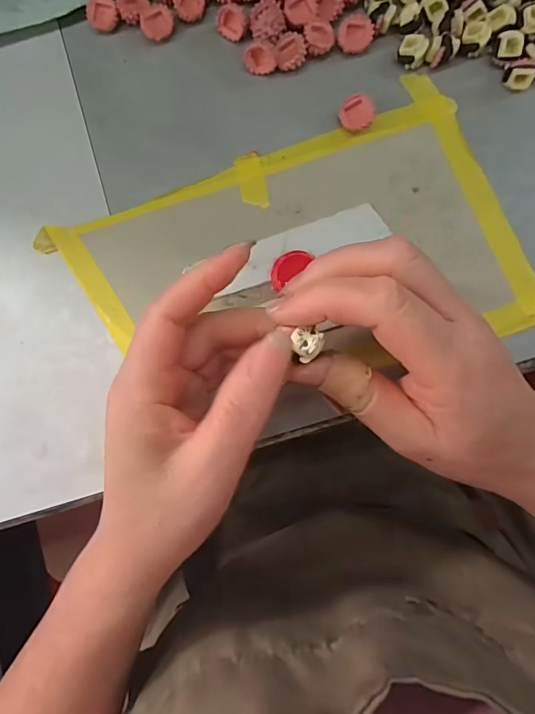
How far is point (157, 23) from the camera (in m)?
0.27
